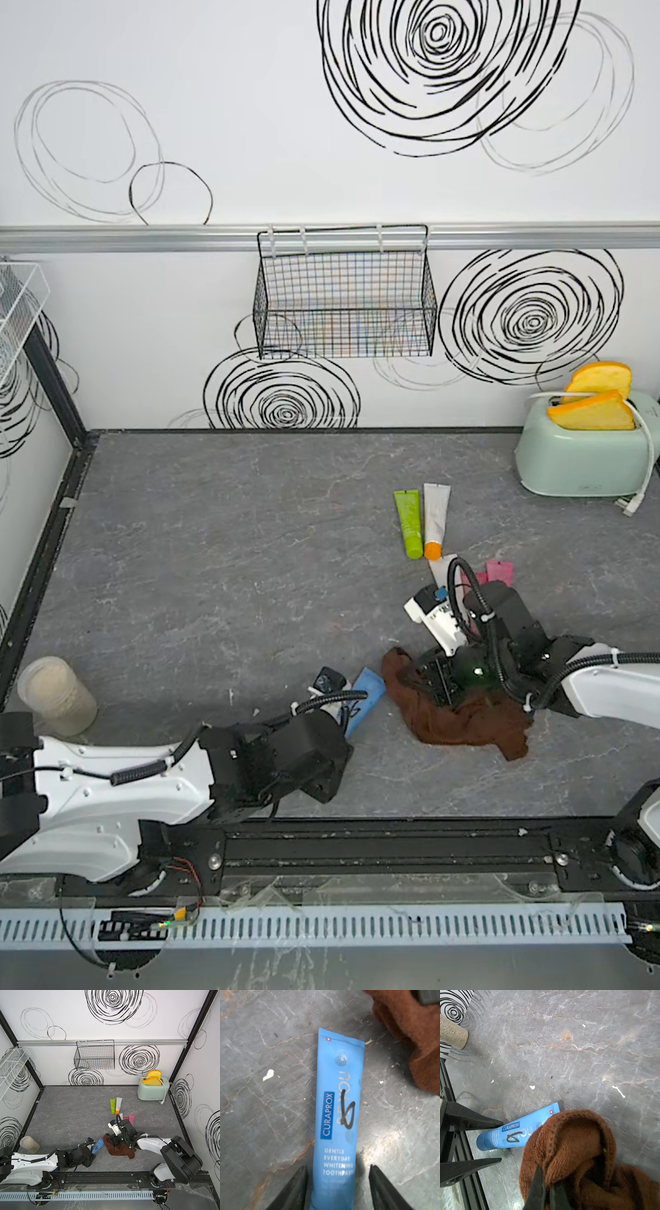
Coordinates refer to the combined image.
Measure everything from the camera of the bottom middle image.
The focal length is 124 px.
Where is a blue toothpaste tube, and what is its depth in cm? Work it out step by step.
Pixel: (336, 1113)
Edge pixels: (315, 1119), (357, 1121)
Apparent span = sqrt((357 - 315)^2 + (1121 - 1119)^2) = 42 px
Real span: about 3.2 cm
Distance = focal length * real span / apparent span = 124 * 3.2 / 42 = 9.4 cm
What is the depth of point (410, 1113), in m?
0.123
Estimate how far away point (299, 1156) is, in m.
0.100
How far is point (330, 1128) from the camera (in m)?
0.085
